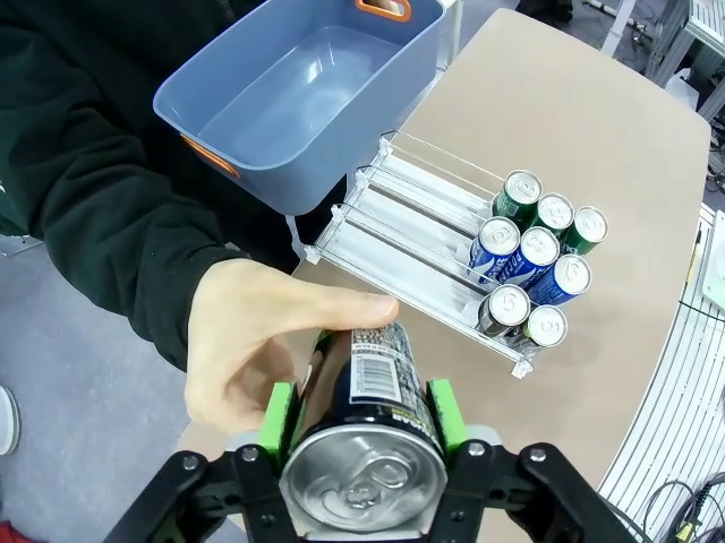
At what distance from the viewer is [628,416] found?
0.53 metres

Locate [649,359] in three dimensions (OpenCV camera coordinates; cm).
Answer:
(47.0, 14.2, 54.7)

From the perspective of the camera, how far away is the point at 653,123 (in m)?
0.68

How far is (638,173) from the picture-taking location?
645 millimetres

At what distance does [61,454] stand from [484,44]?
7.409ft

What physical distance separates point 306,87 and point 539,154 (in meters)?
0.45

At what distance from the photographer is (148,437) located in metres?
1.42

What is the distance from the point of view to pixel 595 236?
472 mm

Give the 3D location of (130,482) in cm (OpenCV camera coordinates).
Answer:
(-99.0, 88.4, 135.9)

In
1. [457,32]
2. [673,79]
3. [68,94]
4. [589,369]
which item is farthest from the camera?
[673,79]

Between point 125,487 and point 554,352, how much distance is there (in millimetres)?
1719

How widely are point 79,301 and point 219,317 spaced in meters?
1.94

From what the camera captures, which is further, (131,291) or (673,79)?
(673,79)

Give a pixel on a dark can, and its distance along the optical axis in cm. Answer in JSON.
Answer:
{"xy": [365, 448], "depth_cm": 10.3}

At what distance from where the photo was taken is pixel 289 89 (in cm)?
44.5

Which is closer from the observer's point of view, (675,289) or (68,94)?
(68,94)

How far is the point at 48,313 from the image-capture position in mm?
1629

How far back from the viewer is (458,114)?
707 millimetres
